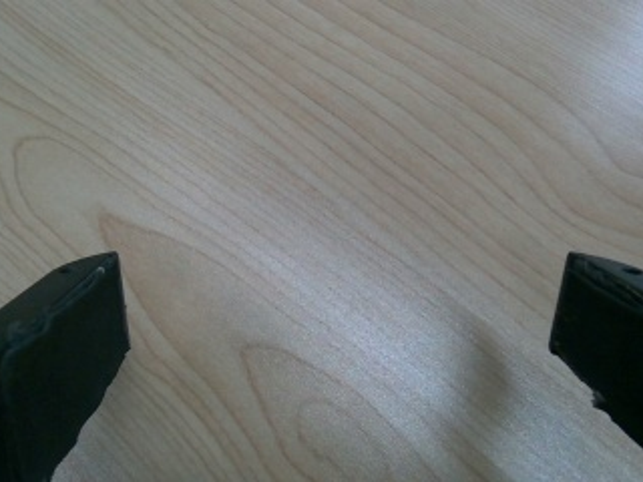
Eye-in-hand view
Relative to the camera, the spot at pixel column 533, row 83 is deeper than the spot at pixel column 527, row 414 by 47 mm.
The camera is separated from the spot at pixel column 364, row 350 by 114 mm.
The spot at pixel column 163, row 223 lies at roughly 126 mm from the camera.
